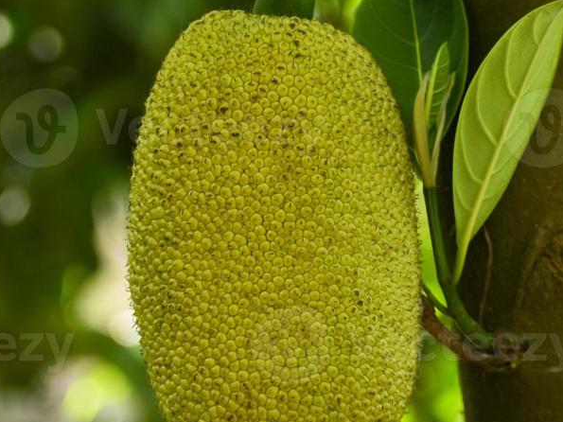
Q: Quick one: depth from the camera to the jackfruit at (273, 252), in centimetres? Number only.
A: 92.0
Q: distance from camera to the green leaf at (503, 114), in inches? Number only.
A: 37.2
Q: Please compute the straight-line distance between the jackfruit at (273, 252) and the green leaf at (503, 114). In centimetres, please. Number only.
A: 13.4
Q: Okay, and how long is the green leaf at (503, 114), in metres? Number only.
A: 0.145
